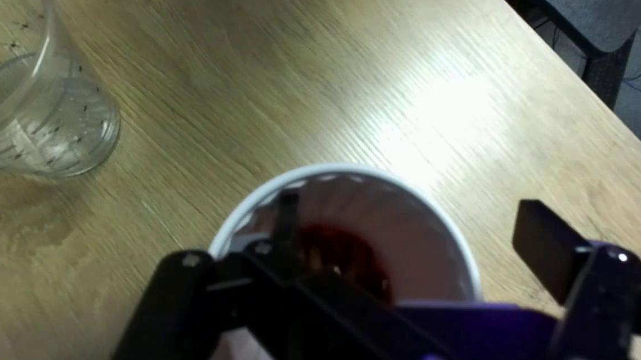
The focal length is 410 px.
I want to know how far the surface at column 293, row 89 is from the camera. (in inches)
Maybe 10.6 inches.

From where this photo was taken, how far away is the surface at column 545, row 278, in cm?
Looks like 14.0 centimetres.

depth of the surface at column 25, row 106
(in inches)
Depth: 5.5 inches.

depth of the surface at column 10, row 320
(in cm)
22.8 centimetres or so.

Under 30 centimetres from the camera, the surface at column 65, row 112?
Yes

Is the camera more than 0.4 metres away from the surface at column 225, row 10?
No

